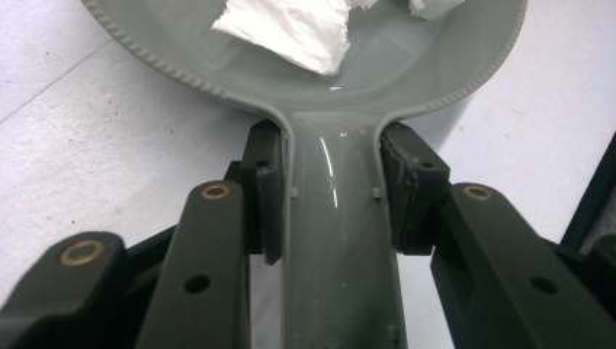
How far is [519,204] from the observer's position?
139mm

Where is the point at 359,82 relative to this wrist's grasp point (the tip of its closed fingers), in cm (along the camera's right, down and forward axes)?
(1.6, -3.3, 1.9)

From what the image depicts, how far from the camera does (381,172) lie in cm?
9.4

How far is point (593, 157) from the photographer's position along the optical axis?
0.501 ft

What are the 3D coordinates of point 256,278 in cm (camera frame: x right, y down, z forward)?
(-1.8, 3.6, 11.1)

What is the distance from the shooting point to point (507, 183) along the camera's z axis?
0.140 meters

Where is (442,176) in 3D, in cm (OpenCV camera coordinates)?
(3.3, 0.0, 7.7)

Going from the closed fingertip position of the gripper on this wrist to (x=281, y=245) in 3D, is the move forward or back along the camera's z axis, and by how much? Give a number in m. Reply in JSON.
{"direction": "back", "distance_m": 0.021}

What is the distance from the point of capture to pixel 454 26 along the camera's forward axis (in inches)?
5.38

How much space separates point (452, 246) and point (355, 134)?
0.143ft

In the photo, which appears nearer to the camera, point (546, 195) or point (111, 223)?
point (111, 223)

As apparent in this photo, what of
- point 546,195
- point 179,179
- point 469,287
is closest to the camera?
point 469,287

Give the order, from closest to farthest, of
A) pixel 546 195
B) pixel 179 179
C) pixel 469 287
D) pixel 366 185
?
pixel 469 287
pixel 366 185
pixel 179 179
pixel 546 195

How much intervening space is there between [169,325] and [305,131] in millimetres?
67

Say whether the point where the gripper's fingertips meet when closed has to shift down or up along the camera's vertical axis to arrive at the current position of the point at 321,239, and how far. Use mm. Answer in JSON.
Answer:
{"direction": "down", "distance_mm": 22}

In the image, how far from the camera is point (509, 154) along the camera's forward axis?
0.144m

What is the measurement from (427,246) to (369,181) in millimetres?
24

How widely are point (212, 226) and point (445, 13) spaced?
0.461 feet

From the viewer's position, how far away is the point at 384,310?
7.7cm

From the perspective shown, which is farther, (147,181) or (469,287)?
(147,181)

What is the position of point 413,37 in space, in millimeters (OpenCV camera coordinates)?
(47, -61, 139)

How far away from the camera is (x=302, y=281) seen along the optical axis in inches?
3.19

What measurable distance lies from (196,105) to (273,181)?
59 millimetres

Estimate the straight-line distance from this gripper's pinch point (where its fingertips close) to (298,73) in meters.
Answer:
0.039

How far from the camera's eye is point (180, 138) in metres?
0.117

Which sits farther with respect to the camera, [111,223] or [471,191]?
[111,223]

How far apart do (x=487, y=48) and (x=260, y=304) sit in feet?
0.412
